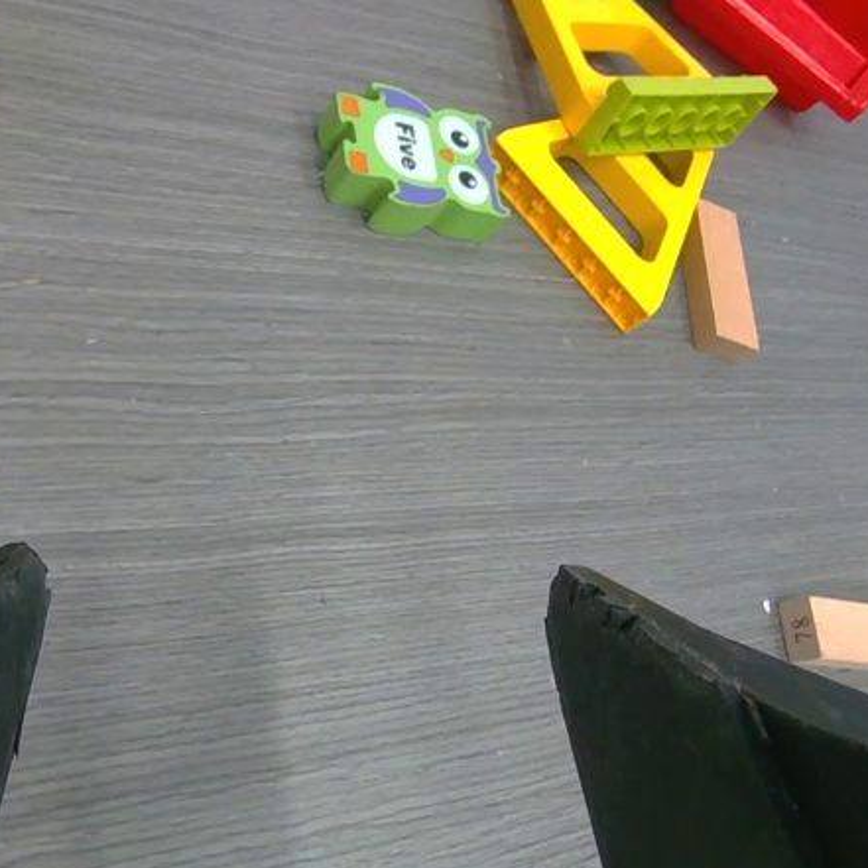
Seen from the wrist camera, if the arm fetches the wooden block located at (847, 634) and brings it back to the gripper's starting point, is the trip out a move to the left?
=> no
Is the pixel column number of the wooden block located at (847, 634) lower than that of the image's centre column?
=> no
